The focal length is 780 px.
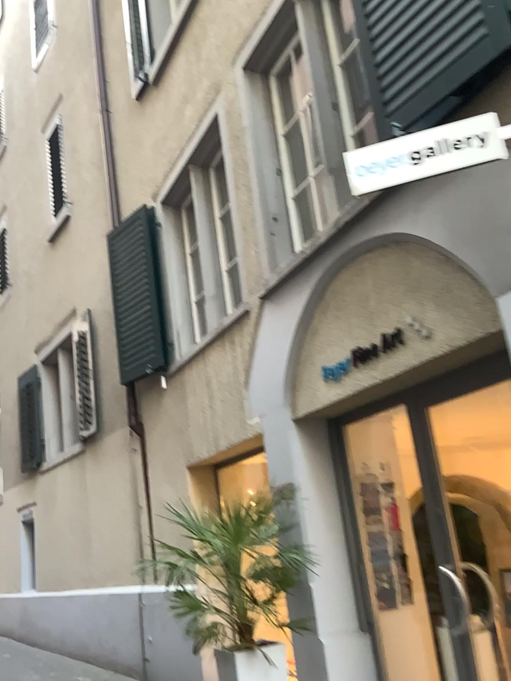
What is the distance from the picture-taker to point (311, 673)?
4424 mm

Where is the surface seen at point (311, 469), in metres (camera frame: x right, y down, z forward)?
(0.33, 0.77, 4.70)

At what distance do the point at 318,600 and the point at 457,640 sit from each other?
91cm

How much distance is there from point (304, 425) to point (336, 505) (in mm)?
512

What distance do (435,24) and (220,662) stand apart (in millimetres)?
3405

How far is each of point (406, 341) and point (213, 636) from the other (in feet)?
6.73

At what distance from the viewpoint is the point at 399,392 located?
4.01 meters

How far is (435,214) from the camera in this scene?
349 centimetres

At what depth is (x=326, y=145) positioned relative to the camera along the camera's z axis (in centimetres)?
477

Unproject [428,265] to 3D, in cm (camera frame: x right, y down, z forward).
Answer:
(79, -34, 359)

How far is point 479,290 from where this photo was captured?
129 inches

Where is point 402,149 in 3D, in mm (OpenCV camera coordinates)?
(555, -723, 2947)

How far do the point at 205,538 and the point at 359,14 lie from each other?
2.89m

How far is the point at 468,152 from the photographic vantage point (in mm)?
2863

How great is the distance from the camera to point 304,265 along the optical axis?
4.63 m

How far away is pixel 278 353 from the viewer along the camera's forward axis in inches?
191

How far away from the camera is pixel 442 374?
149 inches
